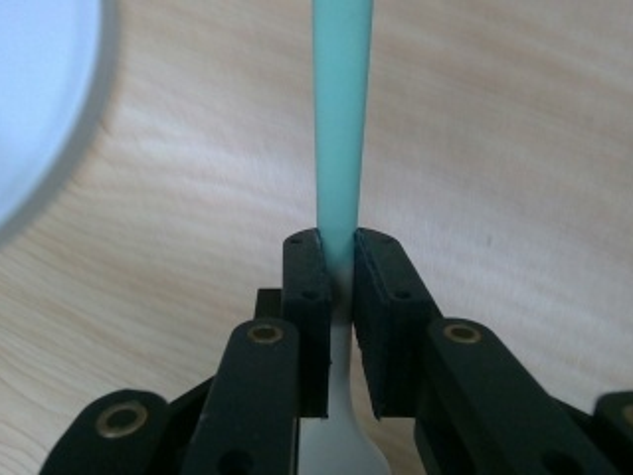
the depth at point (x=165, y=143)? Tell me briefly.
The z-distance from the camera to point (x=165, y=143) is 175 mm.
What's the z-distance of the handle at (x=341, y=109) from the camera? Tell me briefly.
The handle at (x=341, y=109) has a depth from the camera of 80 mm.
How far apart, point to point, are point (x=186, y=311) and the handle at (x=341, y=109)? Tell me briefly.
From point (x=186, y=311) to the handle at (x=341, y=109) it is 113 mm.
